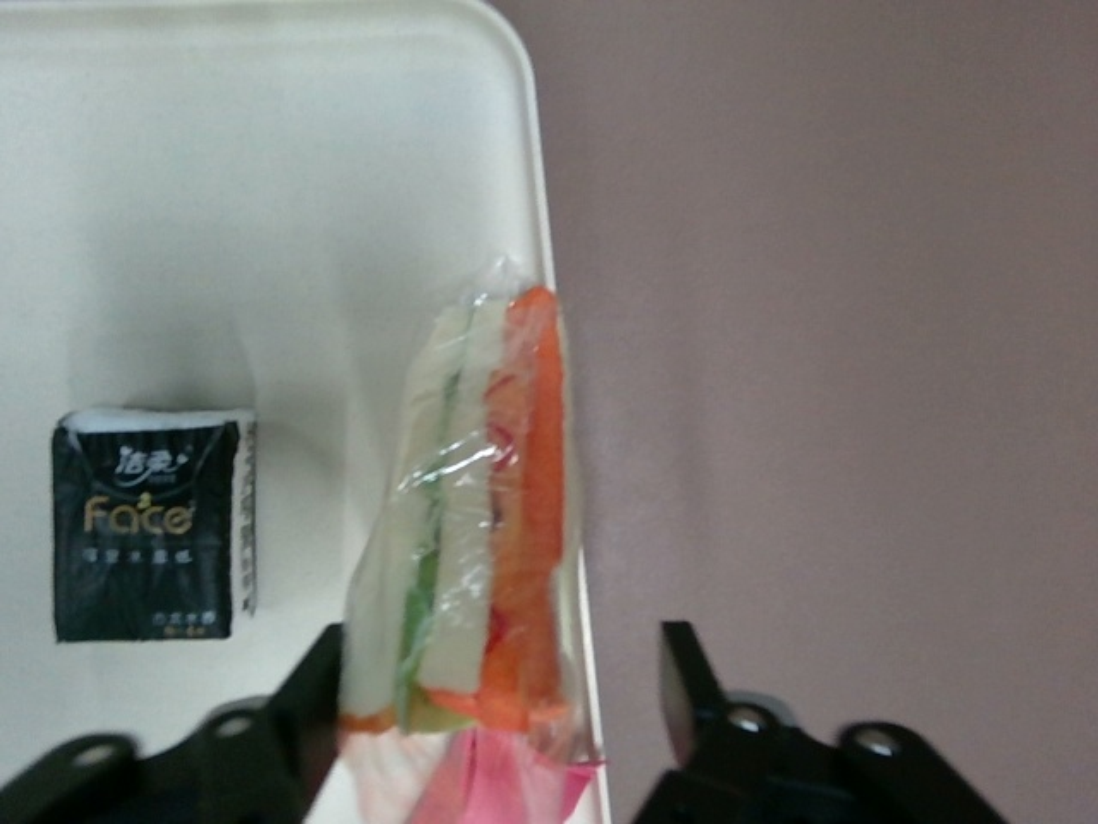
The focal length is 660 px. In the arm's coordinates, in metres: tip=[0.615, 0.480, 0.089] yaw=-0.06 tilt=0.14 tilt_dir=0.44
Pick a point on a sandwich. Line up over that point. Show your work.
Sandwich: pixel (482, 531)
Where the gripper would land: (515, 640)
Offset right in the picture ≈ -0.007 m
Offset up in the picture ≈ 0.028 m
Picture right, in the arm's axes = (cos(yaw), sin(yaw)) = (cos(-0.06), sin(-0.06)) = (0.998, -0.060)
Picture up, in the arm's axes = (-sin(yaw), cos(yaw)) = (0.060, 0.998)
Move = offset right × picture right + offset up × picture up = -0.007 × (0.998, -0.060) + 0.028 × (0.060, 0.998) = (-0.005, 0.028) m
Target = tip + move = (0.615, 0.480) + (-0.005, 0.028) = (0.610, 0.508) m
Length of the move = √((-0.005)² + 0.028²) = 0.028 m
Lined up before moving (within 0.02 m)? 0.028 ≥ 0.02, so no
